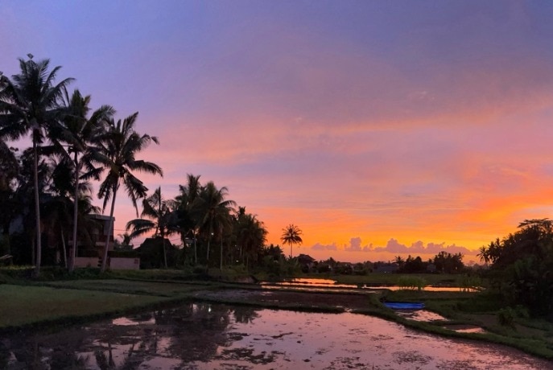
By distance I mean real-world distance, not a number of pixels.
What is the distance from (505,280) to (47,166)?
25634mm

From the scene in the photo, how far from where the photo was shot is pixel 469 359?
929cm

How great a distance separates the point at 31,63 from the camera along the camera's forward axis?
72.3 feet

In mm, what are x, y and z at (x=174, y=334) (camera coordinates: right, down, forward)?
(-2503, 3655, 11117)

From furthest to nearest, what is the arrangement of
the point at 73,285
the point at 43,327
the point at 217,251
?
the point at 217,251
the point at 73,285
the point at 43,327

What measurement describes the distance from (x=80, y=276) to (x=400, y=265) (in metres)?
36.6

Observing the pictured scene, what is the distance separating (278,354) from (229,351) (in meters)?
1.03

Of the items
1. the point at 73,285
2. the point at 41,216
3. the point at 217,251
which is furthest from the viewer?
the point at 217,251

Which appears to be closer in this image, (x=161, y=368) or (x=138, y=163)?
(x=161, y=368)

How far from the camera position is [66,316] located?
38.7 feet

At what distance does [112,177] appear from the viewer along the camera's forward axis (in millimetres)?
26359

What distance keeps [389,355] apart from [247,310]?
7.59 metres

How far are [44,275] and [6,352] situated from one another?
17.1m

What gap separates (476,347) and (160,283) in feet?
63.5

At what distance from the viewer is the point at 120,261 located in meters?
34.1

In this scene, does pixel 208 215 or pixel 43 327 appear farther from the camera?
pixel 208 215

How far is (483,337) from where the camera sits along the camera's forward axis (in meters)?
11.4

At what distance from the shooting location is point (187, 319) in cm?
1359

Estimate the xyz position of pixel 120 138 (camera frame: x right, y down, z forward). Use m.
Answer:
(-8.95, -2.65, 26.02)

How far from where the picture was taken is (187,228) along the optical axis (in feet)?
122

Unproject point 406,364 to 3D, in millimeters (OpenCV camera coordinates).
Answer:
(2463, 3398, 8578)

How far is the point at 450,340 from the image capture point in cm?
1129

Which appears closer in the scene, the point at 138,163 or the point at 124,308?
the point at 124,308
